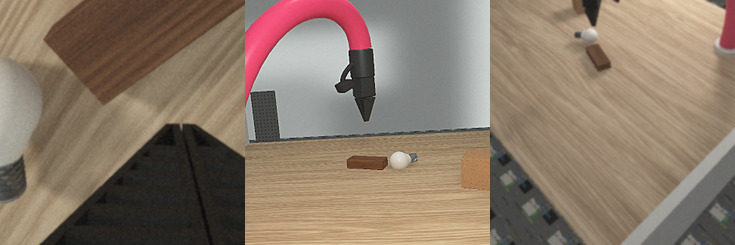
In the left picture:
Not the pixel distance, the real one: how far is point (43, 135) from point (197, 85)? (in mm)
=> 99 mm.
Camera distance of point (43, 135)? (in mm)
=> 270 mm.
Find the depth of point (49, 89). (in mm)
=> 254 mm.
